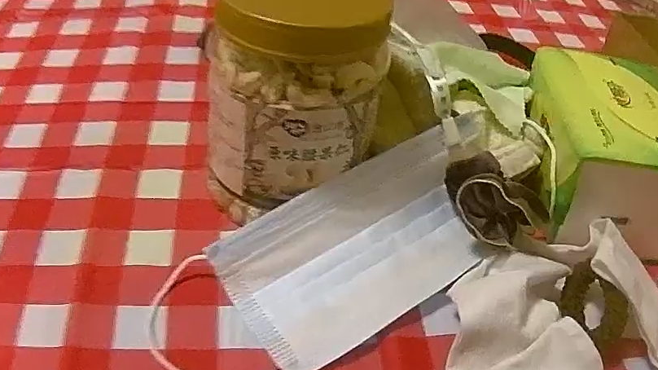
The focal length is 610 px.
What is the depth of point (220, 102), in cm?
30.9
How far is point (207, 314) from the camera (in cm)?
31.3
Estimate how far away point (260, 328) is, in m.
0.310
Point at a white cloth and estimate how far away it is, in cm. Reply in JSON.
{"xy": [520, 363], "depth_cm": 29.0}
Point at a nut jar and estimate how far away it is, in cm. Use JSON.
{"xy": [299, 35], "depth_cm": 27.0}
